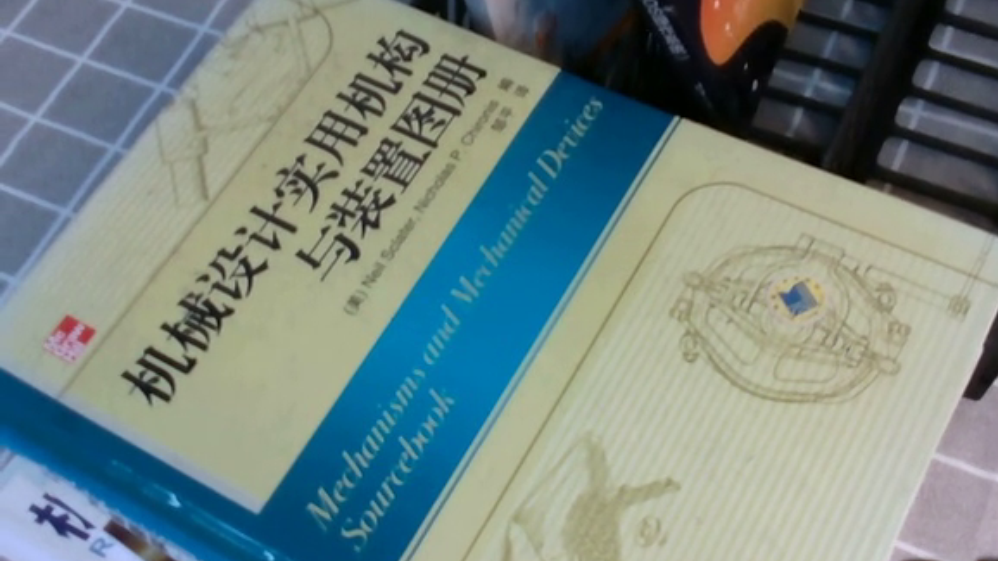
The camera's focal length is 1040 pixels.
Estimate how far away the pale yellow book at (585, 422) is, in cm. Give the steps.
Physical span: about 26.9 cm
Endpoints: (78, 216), (889, 546)
Span in the image = sqrt((889 - 78)^2 + (546 - 216)^2) = 876 px
Depth = focal length * physical span / span in the image = 1040 * 26.9 / 876 = 31.9 cm
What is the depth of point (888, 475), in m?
0.282
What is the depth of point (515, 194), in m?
0.331
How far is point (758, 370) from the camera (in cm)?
29.8
